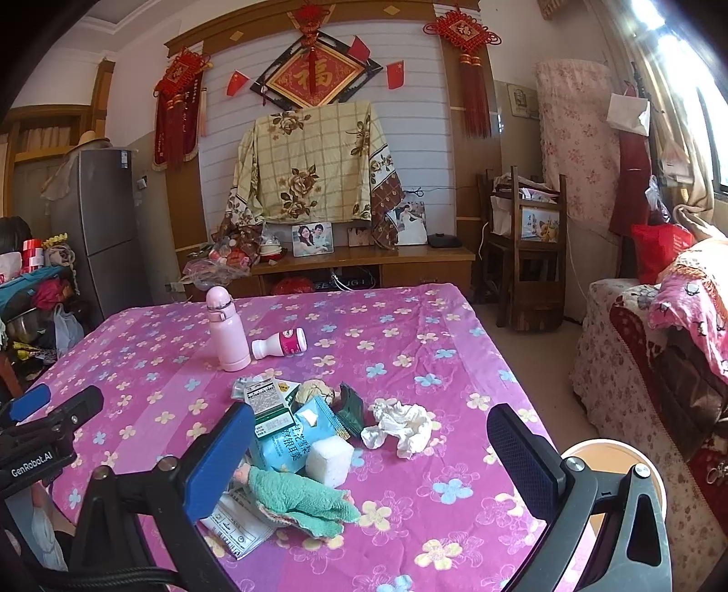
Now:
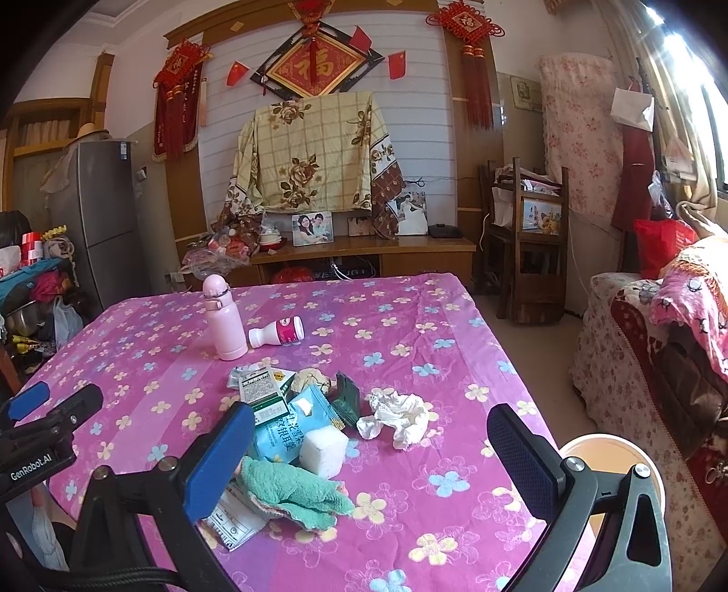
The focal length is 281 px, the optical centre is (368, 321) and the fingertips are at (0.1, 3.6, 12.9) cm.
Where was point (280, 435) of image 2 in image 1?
[286, 445]
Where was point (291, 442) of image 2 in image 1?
[297, 452]
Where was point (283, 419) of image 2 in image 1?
[289, 430]
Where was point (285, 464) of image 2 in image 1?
[291, 473]
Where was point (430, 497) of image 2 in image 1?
[434, 504]
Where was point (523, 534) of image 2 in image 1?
[526, 538]
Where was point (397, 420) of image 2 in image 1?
[401, 429]
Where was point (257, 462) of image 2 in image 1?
[264, 472]
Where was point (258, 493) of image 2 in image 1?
[266, 502]
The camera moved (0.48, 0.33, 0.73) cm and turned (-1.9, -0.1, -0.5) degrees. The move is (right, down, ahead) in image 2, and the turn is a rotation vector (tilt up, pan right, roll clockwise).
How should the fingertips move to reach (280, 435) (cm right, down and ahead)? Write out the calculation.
Match in image 1: (286, 445)
Lens distortion: too large to triangulate
Estimated depth: about 29.1 cm
Right of the camera: about -10.1 cm
Down from the camera: about 13.1 cm
Offset = (right, down, depth) - fingertips = (-10.1, 13.1, 29.1) - (0.1, 3.6, 12.9) = (-10.2, 9.5, 16.2) cm
Between the fingers? no
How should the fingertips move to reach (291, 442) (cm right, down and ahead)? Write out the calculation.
Match in image 1: (297, 452)
Lens distortion: too large to triangulate
Estimated depth: about 28.6 cm
Right of the camera: about -8.7 cm
Down from the camera: about 13.6 cm
Offset = (right, down, depth) - fingertips = (-8.7, 13.6, 28.6) - (0.1, 3.6, 12.9) = (-8.8, 10.0, 15.7) cm
Between the fingers? no
